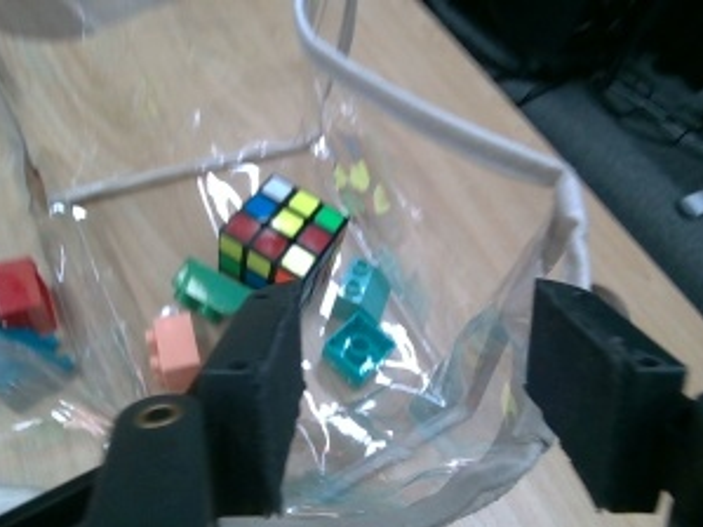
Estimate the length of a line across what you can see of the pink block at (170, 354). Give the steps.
True size ≈ 2.6 cm
Endpoints: (152, 357), (203, 349)
Size in pixels = √((203 − 152)² + (357 − 349)²) = 52 px
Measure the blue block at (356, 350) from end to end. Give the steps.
True size ≈ 3.4 cm
Endpoints: (337, 370), (377, 330)
Size in pixels = √((377 − 337)² + (370 − 330)²) = 57 px
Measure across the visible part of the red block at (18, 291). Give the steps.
True size ≈ 3.7 cm
Endpoints: (13, 259), (24, 326)
Size in pixels = √((24 − 13)² + (326 − 259)²) = 68 px
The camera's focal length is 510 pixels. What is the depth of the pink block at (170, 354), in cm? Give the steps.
Depth = focal length × true size / size in pixels = 510 × 2.6 / 52 = 25.5 cm
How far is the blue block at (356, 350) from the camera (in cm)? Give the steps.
Depth = focal length × true size / size in pixels = 510 × 3.4 / 57 = 30.4 cm
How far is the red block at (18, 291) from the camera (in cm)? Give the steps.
Depth = focal length × true size / size in pixels = 510 × 3.7 / 68 = 27.8 cm
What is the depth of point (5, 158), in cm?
34.1
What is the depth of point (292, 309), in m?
0.094
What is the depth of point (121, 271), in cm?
31.7
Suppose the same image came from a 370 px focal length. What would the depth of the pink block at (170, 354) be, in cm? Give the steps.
Depth = focal length × true size / size in pixels = 370 × 2.6 / 52 = 18.5 cm
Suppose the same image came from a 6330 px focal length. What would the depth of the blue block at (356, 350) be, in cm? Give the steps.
Depth = focal length × true size / size in pixels = 6330 × 3.4 / 57 = 377.6 cm
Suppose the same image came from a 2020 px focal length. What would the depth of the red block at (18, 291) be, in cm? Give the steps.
Depth = focal length × true size / size in pixels = 2020 × 3.7 / 68 = 109.9 cm
